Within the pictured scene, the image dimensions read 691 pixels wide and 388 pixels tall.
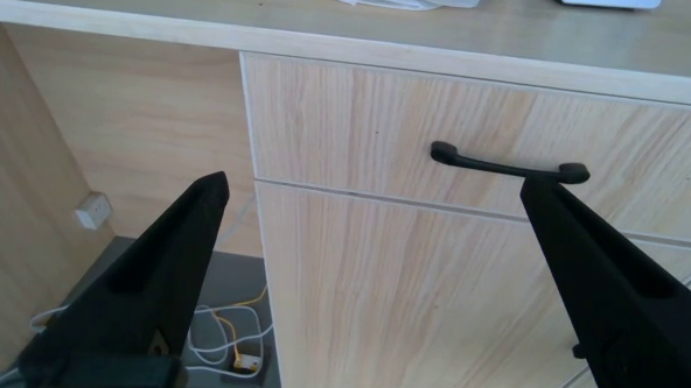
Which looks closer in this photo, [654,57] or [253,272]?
[654,57]

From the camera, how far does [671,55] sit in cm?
28.3

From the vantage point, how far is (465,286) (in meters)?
0.447

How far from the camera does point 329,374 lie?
27.02 inches

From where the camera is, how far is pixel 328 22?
0.297 metres

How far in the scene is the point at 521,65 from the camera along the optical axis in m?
0.266

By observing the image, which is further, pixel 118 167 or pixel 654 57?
pixel 118 167

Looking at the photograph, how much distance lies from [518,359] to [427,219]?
31.0cm

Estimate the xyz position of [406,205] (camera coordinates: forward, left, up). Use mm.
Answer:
(375, -59, -11)

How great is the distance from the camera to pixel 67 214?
1.160 m

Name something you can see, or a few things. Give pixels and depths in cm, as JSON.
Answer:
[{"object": "black drawer handle", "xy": [508, 167], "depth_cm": 31.0}]

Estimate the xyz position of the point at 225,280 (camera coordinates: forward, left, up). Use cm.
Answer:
(126.2, 38.8, -28.1)

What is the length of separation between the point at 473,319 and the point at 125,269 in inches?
19.00

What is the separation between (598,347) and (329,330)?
0.518 m

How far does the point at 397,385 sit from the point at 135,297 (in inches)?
26.80

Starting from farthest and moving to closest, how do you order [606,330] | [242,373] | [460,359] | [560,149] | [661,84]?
[242,373] > [460,359] > [560,149] > [661,84] > [606,330]

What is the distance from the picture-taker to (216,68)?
0.888 meters

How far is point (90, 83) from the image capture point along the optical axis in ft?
3.195
